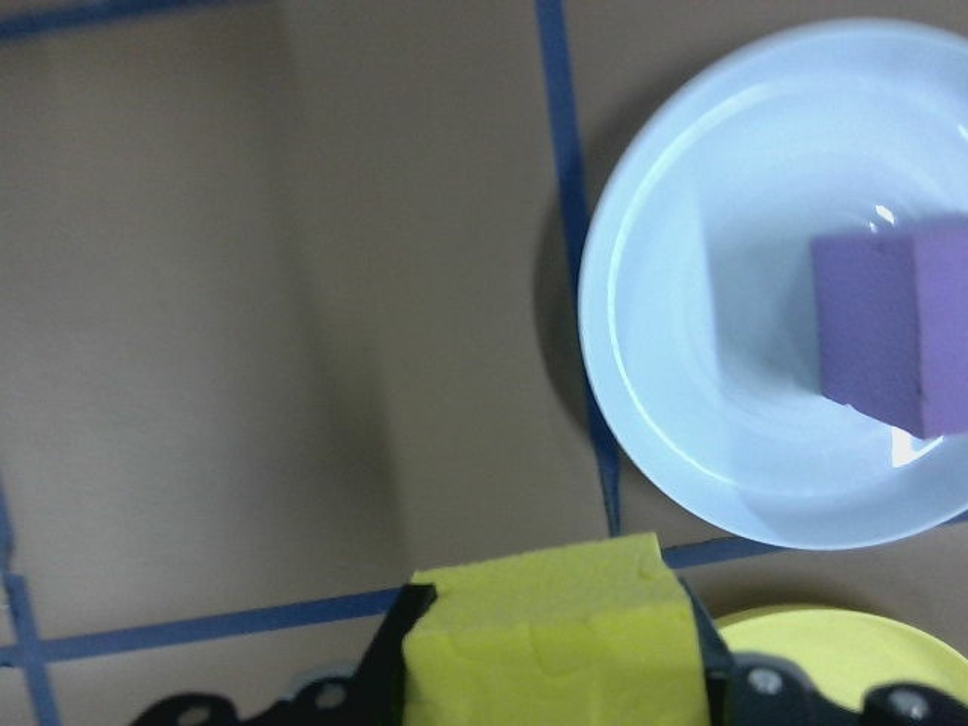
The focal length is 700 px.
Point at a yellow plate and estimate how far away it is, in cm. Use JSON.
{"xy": [852, 651], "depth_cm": 28.1}
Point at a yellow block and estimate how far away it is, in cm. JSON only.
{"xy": [566, 636], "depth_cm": 11.6}
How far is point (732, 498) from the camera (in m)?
0.27
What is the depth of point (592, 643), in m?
0.12
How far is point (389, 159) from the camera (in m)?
0.26
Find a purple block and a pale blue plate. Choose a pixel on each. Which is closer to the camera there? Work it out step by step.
Purple block: pixel (888, 286), depth ≈ 21.4 cm
Pale blue plate: pixel (828, 127), depth ≈ 25.1 cm
Depths: 21.4 < 25.1
Closer to the camera: purple block
